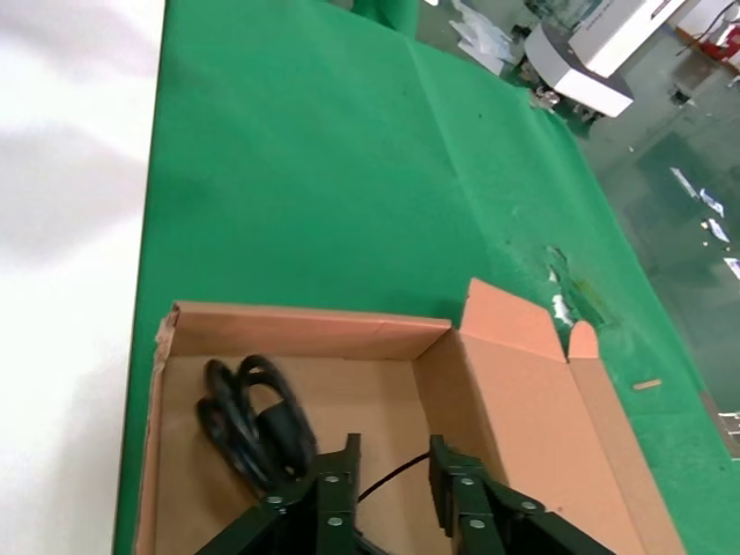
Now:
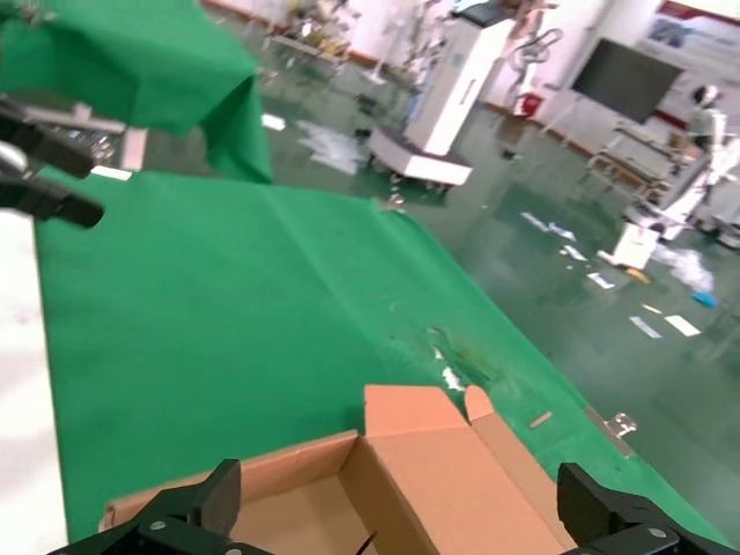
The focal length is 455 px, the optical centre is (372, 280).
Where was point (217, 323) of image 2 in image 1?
[327, 166]
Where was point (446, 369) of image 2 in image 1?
[558, 295]
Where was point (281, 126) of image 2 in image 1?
[435, 2]
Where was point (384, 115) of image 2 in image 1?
[551, 15]
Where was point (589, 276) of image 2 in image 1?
[725, 260]
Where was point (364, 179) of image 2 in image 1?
[507, 84]
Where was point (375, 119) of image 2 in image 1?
[540, 18]
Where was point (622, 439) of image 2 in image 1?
[734, 439]
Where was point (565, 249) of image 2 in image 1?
[709, 222]
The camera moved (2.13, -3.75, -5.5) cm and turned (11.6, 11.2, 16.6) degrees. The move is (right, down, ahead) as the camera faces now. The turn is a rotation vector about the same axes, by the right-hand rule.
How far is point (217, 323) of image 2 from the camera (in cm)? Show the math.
In image 1: (327, 166)
Lens distortion: small
Without the rotation = (327, 166) rotated by (-11.6, -11.2, -16.6) degrees = (219, 287)
Parallax in y = 287 - 323 = -36 px
Pixels from centre = 287 - 280 = 7 px
Depth = (focal length · move down - pixels from centre · move ahead) / parallax = (455 · (-3.75) - 7 · (-5.5)) / (-36) = (-1706.25 - (-38.5)) / (-36) = -1667.75 / (-36) = 46.3 cm
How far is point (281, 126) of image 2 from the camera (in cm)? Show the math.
In image 1: (435, 2)
Lens distortion: small
Without the rotation = (435, 2) rotated by (-11.6, -11.2, -16.6) degrees = (282, 120)
Parallax in y = 120 - 126 = -6 px, too small to triangulate
Depth by eye ≈ 311.0 cm
